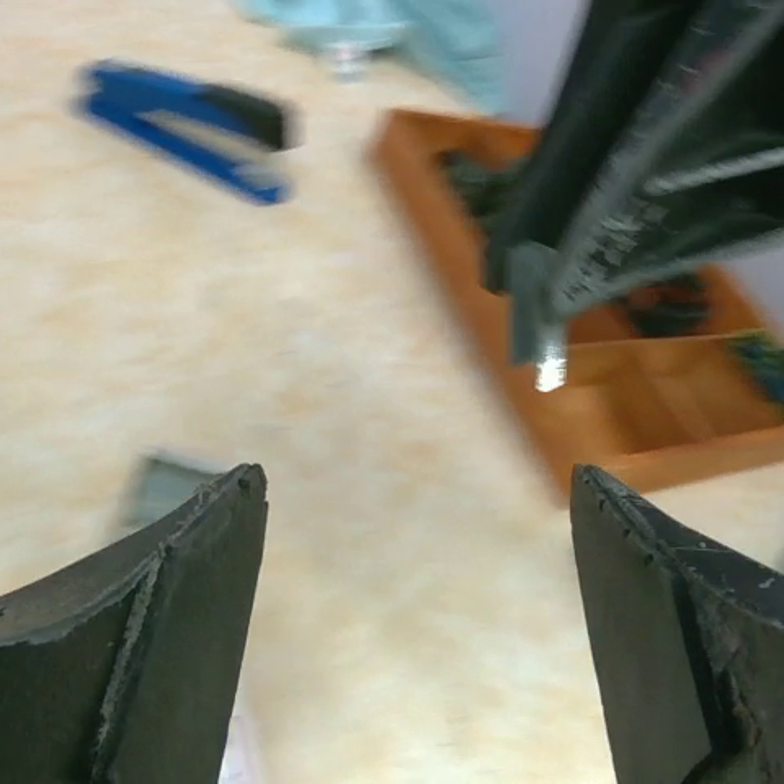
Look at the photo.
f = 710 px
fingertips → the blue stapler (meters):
0.419
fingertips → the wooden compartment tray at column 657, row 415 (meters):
0.356
